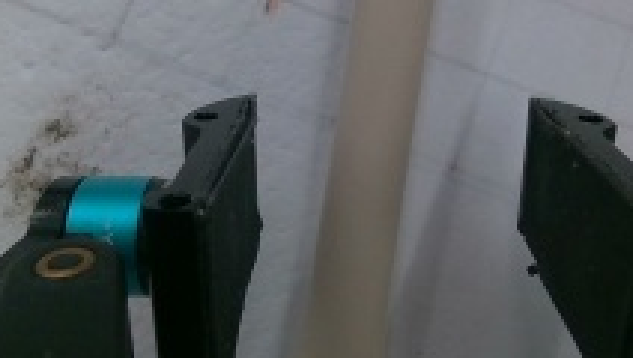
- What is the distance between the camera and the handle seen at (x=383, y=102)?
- 0.124m
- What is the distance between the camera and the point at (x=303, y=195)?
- 0.123m
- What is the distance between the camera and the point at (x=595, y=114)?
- 0.091m
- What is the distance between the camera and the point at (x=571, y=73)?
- 0.124m
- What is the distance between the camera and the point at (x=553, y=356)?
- 0.117m
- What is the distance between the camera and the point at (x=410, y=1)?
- 0.127m
